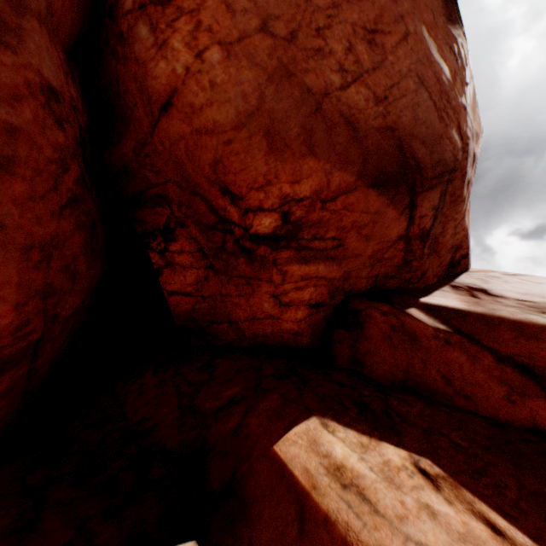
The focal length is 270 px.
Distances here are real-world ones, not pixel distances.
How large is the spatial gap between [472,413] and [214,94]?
24.4 feet

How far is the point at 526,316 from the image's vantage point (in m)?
5.90

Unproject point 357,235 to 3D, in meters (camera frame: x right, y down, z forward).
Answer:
(1.85, -0.82, 6.01)

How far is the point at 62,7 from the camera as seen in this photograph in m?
3.49

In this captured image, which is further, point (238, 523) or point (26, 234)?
point (238, 523)

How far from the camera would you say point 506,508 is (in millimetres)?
3711

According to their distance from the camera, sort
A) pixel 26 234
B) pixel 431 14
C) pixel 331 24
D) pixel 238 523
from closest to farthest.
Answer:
pixel 26 234 → pixel 238 523 → pixel 331 24 → pixel 431 14

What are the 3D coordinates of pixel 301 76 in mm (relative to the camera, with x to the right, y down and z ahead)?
(541, -3720, 5164)

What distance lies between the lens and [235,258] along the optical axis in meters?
6.24

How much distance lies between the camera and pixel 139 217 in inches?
248

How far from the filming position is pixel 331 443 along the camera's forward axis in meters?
4.30

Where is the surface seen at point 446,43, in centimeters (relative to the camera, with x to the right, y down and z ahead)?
(430, -567, 676)

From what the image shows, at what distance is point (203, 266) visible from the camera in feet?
21.3

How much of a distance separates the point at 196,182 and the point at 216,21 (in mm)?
2620

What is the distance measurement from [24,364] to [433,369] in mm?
7102

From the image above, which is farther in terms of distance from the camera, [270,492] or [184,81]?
[184,81]

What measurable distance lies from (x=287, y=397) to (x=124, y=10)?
7.70m

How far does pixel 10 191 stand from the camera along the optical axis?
9.84ft

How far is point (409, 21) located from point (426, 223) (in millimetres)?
4411

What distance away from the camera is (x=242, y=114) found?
15.9 ft

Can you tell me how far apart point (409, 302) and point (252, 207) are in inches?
182

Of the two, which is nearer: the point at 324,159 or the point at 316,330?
the point at 324,159

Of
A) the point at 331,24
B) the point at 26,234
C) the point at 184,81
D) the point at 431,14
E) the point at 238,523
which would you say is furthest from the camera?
the point at 431,14
